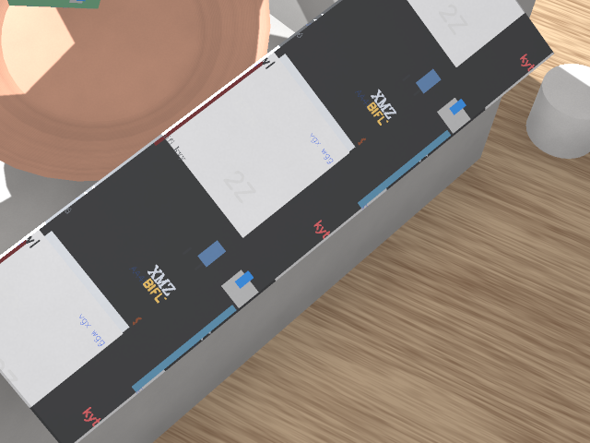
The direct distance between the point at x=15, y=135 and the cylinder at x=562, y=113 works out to 0.292 m.
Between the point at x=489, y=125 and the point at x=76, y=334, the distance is 0.298 m.
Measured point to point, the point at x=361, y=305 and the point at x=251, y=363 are 0.065 m apart.
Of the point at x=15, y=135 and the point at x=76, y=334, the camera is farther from the point at x=15, y=135.
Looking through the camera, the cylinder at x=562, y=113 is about 0.495 m away.
